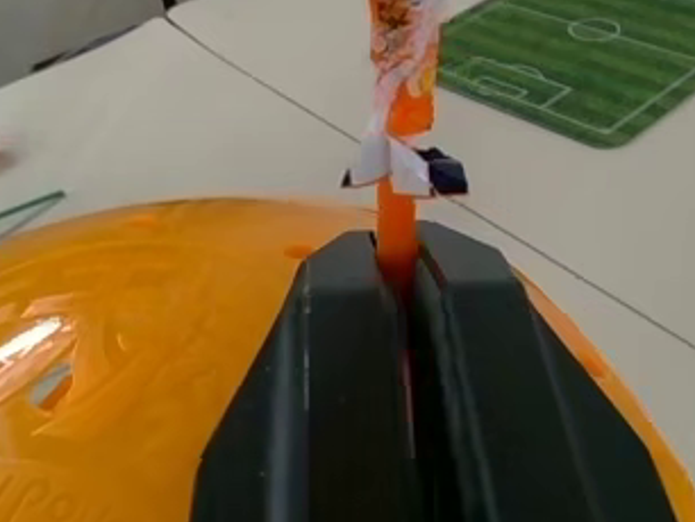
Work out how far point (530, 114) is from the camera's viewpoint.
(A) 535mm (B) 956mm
(A)
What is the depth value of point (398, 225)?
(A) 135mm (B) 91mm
(B)
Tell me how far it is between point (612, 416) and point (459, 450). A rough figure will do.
12mm.
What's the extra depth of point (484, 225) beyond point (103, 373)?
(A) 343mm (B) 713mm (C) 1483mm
(A)
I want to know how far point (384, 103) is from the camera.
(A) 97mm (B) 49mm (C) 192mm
(A)
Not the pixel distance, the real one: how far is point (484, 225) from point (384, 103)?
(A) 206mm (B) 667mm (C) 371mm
(C)
